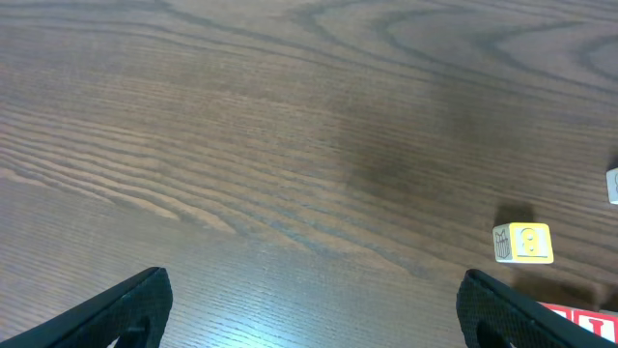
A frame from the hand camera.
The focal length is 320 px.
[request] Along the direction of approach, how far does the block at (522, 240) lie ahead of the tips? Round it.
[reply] 12cm
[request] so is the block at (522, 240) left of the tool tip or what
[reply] no
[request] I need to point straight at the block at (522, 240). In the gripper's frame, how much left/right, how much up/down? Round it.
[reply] right by 16cm / down by 8cm
